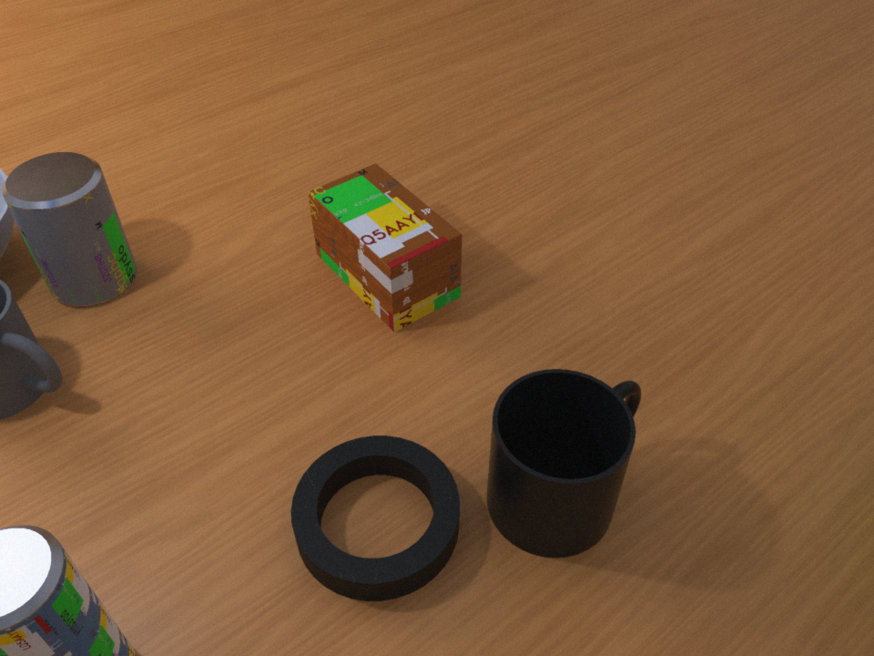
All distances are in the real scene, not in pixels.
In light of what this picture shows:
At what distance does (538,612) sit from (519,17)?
2.665ft

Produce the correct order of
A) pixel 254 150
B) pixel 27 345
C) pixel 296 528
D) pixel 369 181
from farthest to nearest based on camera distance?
1. pixel 254 150
2. pixel 369 181
3. pixel 27 345
4. pixel 296 528

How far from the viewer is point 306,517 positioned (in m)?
0.506

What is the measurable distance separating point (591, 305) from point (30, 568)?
0.461m

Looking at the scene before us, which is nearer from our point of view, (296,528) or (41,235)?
(296,528)

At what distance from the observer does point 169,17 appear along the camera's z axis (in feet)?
3.450

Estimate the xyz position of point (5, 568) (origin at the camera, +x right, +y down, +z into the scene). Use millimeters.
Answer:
(-198, 110, 364)

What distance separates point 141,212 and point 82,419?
0.817ft

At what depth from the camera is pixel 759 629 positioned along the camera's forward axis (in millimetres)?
479

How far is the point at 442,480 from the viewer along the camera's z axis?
1.720 feet

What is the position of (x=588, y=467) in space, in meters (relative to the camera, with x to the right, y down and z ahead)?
(0.106, 0.098, 0.554)

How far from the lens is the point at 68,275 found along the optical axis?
64.3 centimetres

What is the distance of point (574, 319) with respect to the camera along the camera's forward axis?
0.661 metres

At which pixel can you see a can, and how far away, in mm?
[71,227], 613 mm

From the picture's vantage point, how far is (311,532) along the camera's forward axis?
498 mm

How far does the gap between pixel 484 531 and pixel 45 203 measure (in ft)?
1.323

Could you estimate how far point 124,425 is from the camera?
0.587 m

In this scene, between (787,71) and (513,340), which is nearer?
(513,340)

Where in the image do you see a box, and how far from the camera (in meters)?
(387, 245), 0.618 meters
